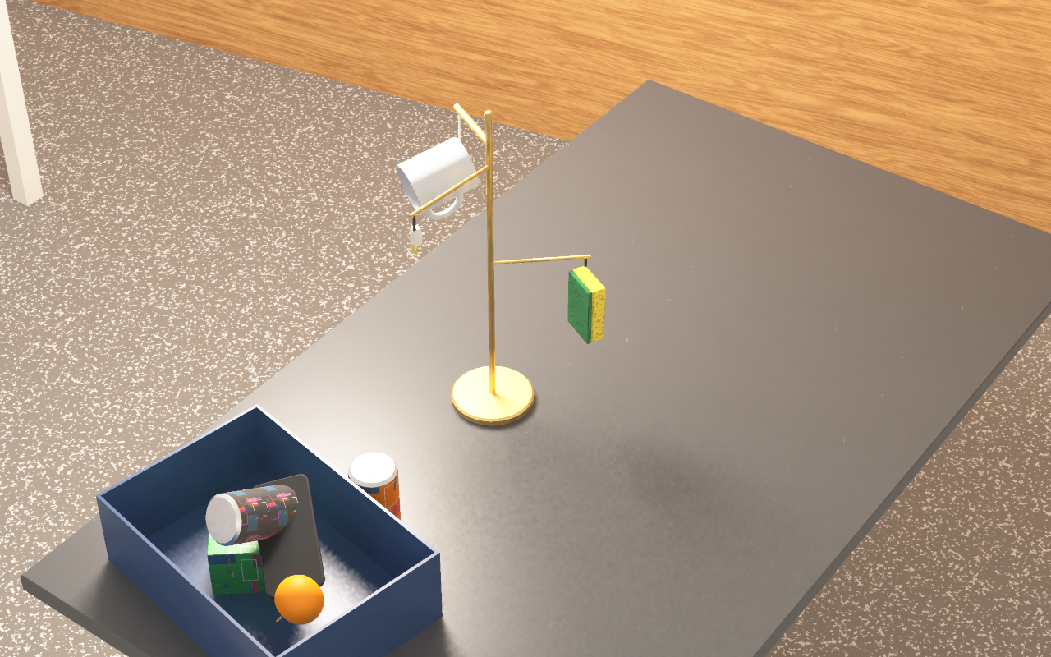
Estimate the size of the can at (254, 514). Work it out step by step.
Real span ~ 11.5 cm
Opposite edges: (206, 522), (296, 508)
Span in pixels = sqrt((296 - 206)**2 + (522 - 508)**2) = 91 px
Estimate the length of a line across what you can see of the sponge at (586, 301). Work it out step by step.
Real span ~ 10.3 cm
Opposite edges: (585, 342), (587, 268)
Span in pixels = sqrt((587 - 585)**2 + (342 - 268)**2) = 74 px
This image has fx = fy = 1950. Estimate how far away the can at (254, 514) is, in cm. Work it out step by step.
Depth = focal length * real span / span in pixels = 1950 * 11.5 / 91 = 246.4 cm
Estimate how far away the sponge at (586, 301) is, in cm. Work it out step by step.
Depth = focal length * real span / span in pixels = 1950 * 10.3 / 74 = 271.4 cm
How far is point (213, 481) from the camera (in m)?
2.66
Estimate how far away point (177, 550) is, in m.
2.61
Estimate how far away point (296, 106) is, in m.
4.99
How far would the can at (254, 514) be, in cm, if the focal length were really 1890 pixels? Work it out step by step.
Depth = focal length * real span / span in pixels = 1890 * 11.5 / 91 = 238.8 cm
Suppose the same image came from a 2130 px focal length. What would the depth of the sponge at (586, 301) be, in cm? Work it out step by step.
Depth = focal length * real span / span in pixels = 2130 * 10.3 / 74 = 296.5 cm
